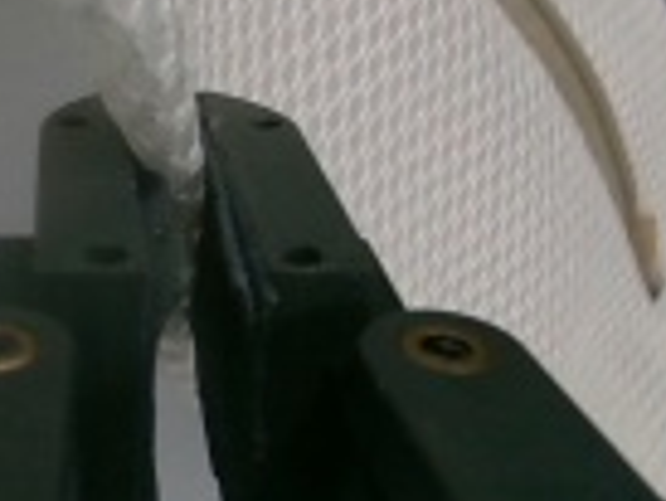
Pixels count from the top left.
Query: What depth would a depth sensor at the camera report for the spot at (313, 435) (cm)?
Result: 7.9 cm
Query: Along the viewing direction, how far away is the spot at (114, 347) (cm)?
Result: 7.5 cm
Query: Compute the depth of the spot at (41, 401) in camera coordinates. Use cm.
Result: 6.3 cm
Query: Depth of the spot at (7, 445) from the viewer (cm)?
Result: 5.9 cm
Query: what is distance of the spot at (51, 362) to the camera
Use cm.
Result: 6.6 cm
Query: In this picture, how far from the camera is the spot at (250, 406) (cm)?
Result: 7.9 cm
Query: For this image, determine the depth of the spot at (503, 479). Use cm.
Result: 6.3 cm
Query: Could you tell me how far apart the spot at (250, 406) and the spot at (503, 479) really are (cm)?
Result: 2.2 cm
